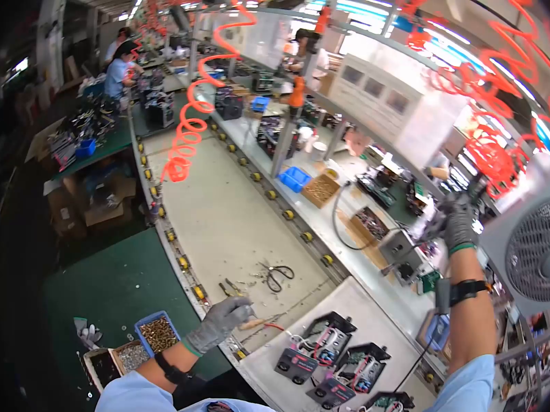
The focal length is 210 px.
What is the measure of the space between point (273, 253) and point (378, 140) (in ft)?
2.100

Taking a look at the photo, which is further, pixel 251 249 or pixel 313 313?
pixel 251 249

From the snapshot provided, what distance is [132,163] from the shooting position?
168.3 cm

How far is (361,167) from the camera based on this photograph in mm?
1518

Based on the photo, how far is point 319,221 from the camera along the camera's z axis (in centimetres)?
102.0

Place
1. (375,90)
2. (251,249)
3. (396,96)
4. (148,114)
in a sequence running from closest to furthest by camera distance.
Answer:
(396,96), (375,90), (251,249), (148,114)

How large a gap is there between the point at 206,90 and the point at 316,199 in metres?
1.377

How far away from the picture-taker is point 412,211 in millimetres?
1231

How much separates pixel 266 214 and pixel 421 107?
0.828 meters

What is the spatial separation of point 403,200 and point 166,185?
1522 millimetres

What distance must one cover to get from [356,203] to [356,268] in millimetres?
441

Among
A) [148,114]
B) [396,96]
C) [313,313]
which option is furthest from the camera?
[148,114]

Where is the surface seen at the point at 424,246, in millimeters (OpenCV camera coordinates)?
(1002, 273, 1140)

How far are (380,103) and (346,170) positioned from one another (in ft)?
2.831

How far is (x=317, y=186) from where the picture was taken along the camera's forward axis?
1148 mm

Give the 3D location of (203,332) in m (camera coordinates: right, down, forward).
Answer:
(-0.143, 0.245, 0.341)

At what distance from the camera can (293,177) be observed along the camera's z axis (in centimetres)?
110.4

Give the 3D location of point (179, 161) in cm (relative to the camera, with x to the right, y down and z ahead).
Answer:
(-31.3, -14.5, 62.7)

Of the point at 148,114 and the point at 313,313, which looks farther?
the point at 148,114

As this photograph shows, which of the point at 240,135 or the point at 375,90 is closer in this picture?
the point at 375,90

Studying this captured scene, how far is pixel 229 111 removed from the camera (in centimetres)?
134.8

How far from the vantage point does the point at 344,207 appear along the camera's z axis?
1133mm

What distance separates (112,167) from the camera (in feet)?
5.257
